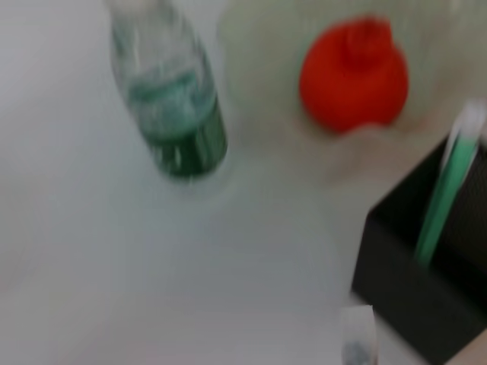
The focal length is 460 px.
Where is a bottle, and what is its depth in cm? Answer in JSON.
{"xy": [160, 61], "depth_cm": 25.7}
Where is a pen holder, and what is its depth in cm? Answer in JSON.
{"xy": [435, 306], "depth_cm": 23.3}
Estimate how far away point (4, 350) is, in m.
0.319
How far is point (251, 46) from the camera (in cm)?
42.2
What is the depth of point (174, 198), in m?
0.362
